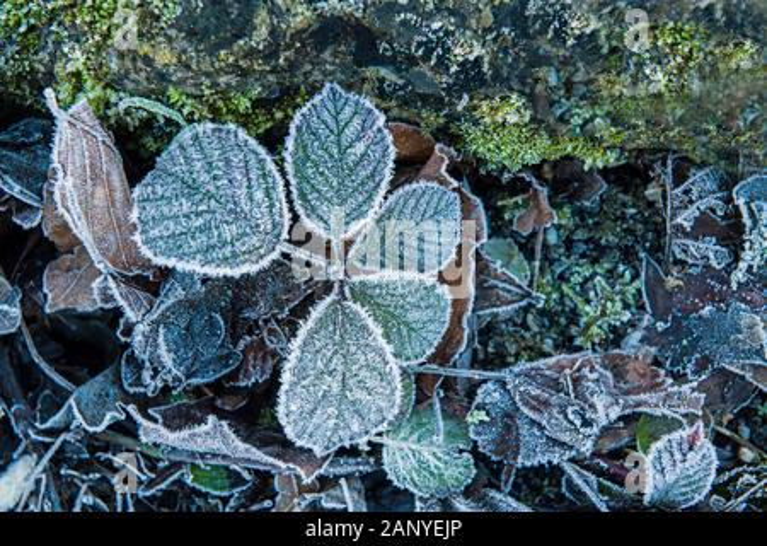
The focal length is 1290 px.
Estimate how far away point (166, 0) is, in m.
0.414
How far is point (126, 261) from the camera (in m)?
0.438
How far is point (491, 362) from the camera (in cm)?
47.8
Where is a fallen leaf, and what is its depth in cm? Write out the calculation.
Pixel: (94, 190)
Edge pixels: (50, 91), (126, 273)
Apparent size = √((126 - 50)² + (273 - 91)²) = 197 px
Real size ≈ 6.6 cm
Distance = focal length · real size / apparent size = 1290 · 6.6 / 197 = 43.2 cm
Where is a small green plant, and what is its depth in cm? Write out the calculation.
Pixel: (249, 232)
Edge pixels: (178, 137), (471, 475)
Apparent size = √((471 - 178)² + (475 - 137)²) = 447 px
Real size ≈ 14.7 cm
Distance = focal length · real size / apparent size = 1290 · 14.7 / 447 = 42.4 cm
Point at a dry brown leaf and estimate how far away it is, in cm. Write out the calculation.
Pixel: (461, 261)
Edge pixels: (428, 391), (454, 152)
Apparent size = √((454 - 428)² + (391 - 152)²) = 240 px
Real size ≈ 8.5 cm
Distance = focal length · real size / apparent size = 1290 · 8.5 / 240 = 45.7 cm
